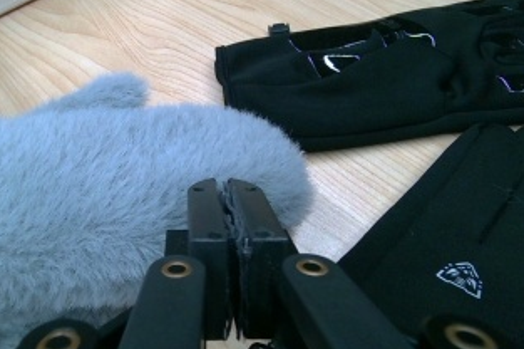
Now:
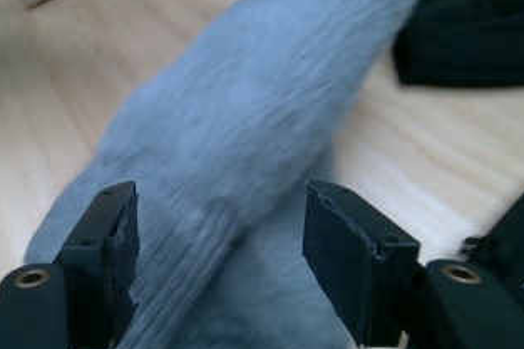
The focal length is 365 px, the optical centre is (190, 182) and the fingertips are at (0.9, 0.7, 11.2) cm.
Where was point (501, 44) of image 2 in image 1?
[313, 109]
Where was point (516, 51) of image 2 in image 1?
[327, 115]
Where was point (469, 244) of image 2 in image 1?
out of view
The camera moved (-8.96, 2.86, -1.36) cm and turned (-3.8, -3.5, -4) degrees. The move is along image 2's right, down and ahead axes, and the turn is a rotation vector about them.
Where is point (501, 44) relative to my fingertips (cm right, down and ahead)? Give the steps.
Match in image 1: (313, 109)
Lens distortion: small
With the camera's turn undone = (313, 109) rotated by (3.8, 3.5, 4) degrees = (346, 91)
Shift in x = 346 − 501 = -155 px
Pixels from centre = 346 − 190 = 156 px
Depth = (focal length × move right − pixels from centre × move ahead) / shift = (365 × (-8.96) − 156 × (-1.36)) / (-155) = (-3270.4 − (-212.16)) / (-155) = -3058.24 / (-155) = 19.7 cm
Right of the camera ≈ 17.0 cm
Down from the camera ≈ -7.5 cm
Offset = (right, down, depth) − fingertips = (17.0, -7.5, 19.7) − (0.9, 0.7, 11.2) = (16.1, -8.2, 8.5) cm
Would closing now pinch that exact spot? no
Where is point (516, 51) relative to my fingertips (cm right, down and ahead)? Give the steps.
Match in image 1: (327, 115)
Lens distortion: small
With the camera's turn undone = (327, 115) rotated by (3.8, 3.5, 4) degrees = (361, 99)
Shift in x = 361 − 516 = -155 px
Pixels from centre = 361 − 190 = 171 px
Depth = (focal length × move right − pixels from centre × move ahead) / shift = (365 × (-8.96) − 171 × (-1.36)) / (-155) = (-3270.4 − (-232.56)) / (-155) = -3037.84 / (-155) = 19.6 cm
Right of the camera ≈ 17.7 cm
Down from the camera ≈ -7.1 cm
Offset = (right, down, depth) − fingertips = (17.7, -7.1, 19.6) − (0.9, 0.7, 11.2) = (16.8, -7.8, 8.4) cm
Would closing now pinch that exact spot? no
